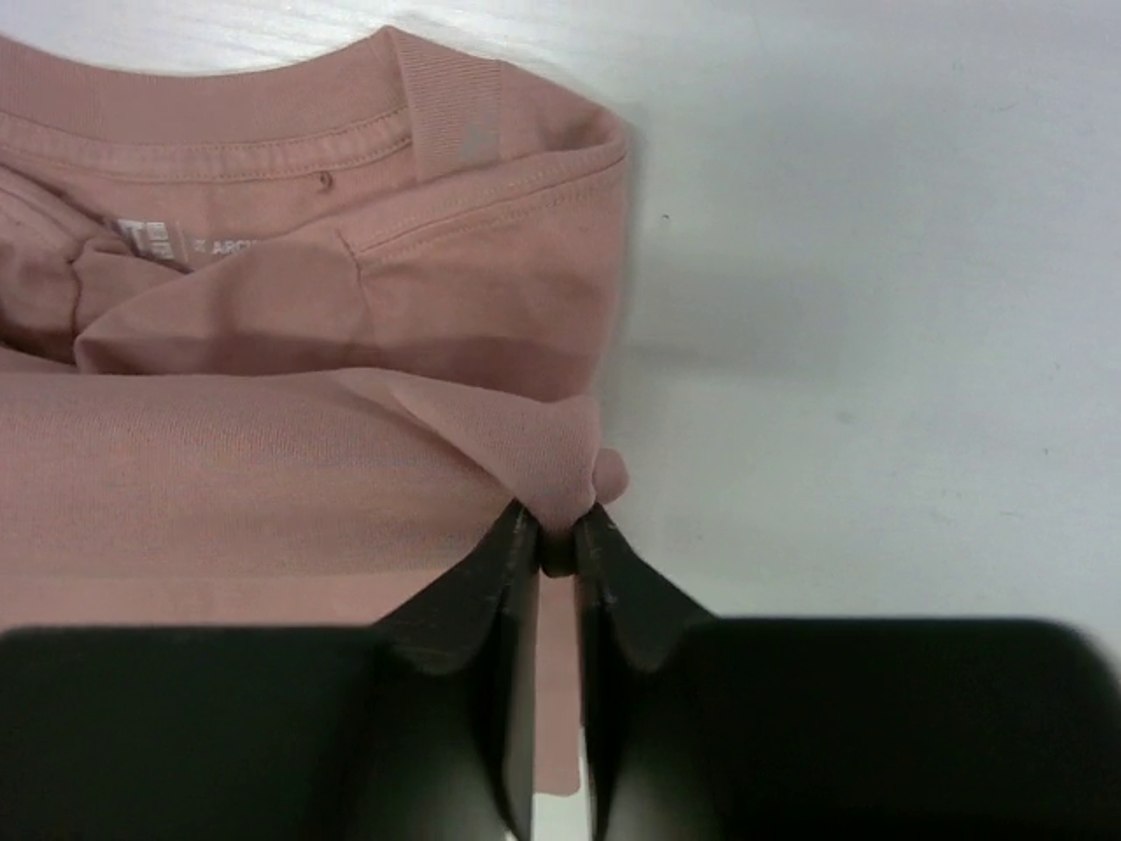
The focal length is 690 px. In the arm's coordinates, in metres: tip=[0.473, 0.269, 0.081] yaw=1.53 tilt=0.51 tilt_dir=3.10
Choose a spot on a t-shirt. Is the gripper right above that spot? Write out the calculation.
T-shirt: at (309, 296)
Spot straight below the gripper: (554, 514)
Error right in the picture ≈ -0.072 m
Error up in the picture ≈ 0.037 m
Picture right, in the arm's axes = (cos(yaw), sin(yaw)) = (cos(1.53), sin(1.53)) = (0.041, 0.999)
Picture up, in the arm's axes = (-sin(yaw), cos(yaw)) = (-0.999, 0.041)
Move = error right * picture right + error up * picture up = -0.072 * (0.041, 0.999) + 0.037 * (-0.999, 0.041) = (-0.040, -0.070) m
Goal = tip + move = (0.473, 0.269) + (-0.040, -0.070) = (0.433, 0.199) m
Distance to move = sqrt((-0.040)^2 + (-0.070)^2) = 0.081 m
Lined up (within 0.02 m)? 0.081 >= 0.02, so no
